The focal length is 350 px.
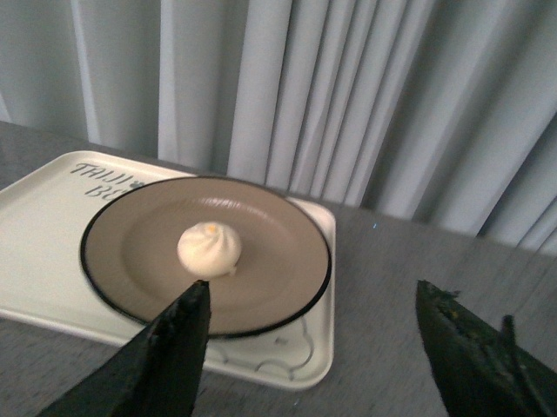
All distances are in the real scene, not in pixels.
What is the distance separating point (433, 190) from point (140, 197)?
41.4 cm

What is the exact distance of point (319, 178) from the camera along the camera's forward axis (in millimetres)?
515

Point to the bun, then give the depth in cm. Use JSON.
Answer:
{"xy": [210, 248], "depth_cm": 30.9}

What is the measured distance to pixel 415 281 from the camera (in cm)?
41.7

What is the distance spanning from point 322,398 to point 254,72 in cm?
36.2

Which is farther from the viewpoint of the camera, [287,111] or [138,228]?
[287,111]

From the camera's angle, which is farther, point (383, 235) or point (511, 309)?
point (383, 235)

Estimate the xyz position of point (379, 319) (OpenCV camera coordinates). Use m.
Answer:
(0.103, 0.109, 0.354)

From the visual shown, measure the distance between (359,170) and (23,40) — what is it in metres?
0.510

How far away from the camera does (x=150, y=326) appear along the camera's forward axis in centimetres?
7.7

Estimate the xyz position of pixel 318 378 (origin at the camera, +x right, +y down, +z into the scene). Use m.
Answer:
(0.031, 0.130, 0.271)

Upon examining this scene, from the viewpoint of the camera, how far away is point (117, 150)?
545 mm

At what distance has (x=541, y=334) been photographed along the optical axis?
37.6 cm

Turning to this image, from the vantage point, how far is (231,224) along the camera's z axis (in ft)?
1.307

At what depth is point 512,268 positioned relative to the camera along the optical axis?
1.550 ft

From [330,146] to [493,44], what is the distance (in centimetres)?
21.5

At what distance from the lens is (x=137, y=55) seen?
48.0 centimetres

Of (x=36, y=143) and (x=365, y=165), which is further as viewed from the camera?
(x=36, y=143)
